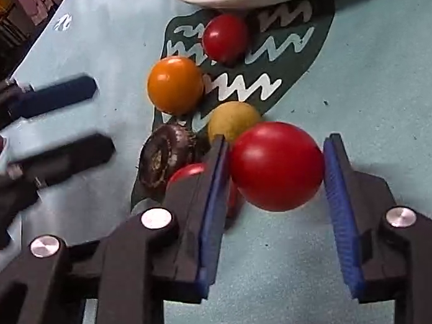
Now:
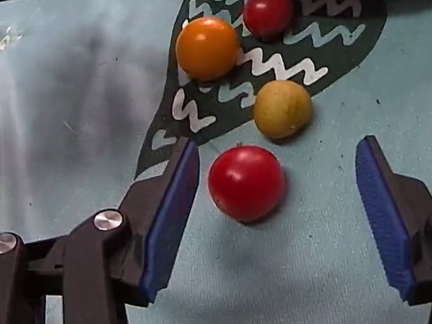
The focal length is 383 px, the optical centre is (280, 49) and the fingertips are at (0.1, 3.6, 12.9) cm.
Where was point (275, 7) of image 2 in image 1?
[228, 32]
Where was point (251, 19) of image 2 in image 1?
[209, 49]
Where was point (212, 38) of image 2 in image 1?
[172, 75]
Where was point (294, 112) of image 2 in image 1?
[239, 129]
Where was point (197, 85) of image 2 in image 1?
[176, 120]
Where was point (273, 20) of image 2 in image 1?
[229, 44]
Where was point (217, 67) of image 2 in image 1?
[182, 101]
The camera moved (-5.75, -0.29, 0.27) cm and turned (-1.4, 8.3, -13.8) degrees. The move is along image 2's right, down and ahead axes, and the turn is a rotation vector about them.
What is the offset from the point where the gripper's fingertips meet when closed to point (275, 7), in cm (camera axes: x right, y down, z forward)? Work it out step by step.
In image 1: (228, 32)
Lens distortion: small
Corrected for the turn = (228, 32) rotated by (1.4, -8.3, 13.8) degrees = (177, 3)
Disparity in x = 177 - 275 = -98 px
Pixels from centre = 177 - 280 = -103 px
Depth = (focal length * move right - pixels from centre * move ahead) / disparity = (383 * (-5.75) - (-103) * 0.27) / (-98) = (-2202.25 - (-27.81)) / (-98) = -2174.44 / (-98) = 22.2 cm
Right of the camera = (x - centre x) * depth / focal length = (275 - 280) * 22.2 / 383 = -0.3 cm
Down from the camera = (y - centre y) * depth / focal length = (7 - 49) * 22.2 / 383 = -2.4 cm
Offset = (right, down, depth) - fingertips = (-0.3, -2.4, 22.2) - (0.1, 3.6, 12.9) = (-0.4, -6.0, 9.3) cm
Is that point where the fingertips would close? no
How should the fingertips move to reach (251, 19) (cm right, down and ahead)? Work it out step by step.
In image 1: (209, 49)
Lens distortion: small
Corrected for the turn = (209, 49) rotated by (1.4, -8.3, 13.8) degrees = (153, 15)
Disparity in x = 153 - 251 = -98 px
Pixels from centre = 153 - 280 = -127 px
Depth = (focal length * move right - pixels from centre * move ahead) / disparity = (383 * (-5.75) - (-127) * 0.27) / (-98) = (-2202.25 - (-34.29)) / (-98) = -2167.96 / (-98) = 22.1 cm
Right of the camera = (x - centre x) * depth / focal length = (251 - 280) * 22.1 / 383 = -1.7 cm
Down from the camera = (y - centre y) * depth / focal length = (19 - 49) * 22.1 / 383 = -1.7 cm
Offset = (right, down, depth) - fingertips = (-1.7, -1.7, 22.1) - (0.1, 3.6, 12.9) = (-1.8, -5.3, 9.2) cm
Is that point where the fingertips would close? no
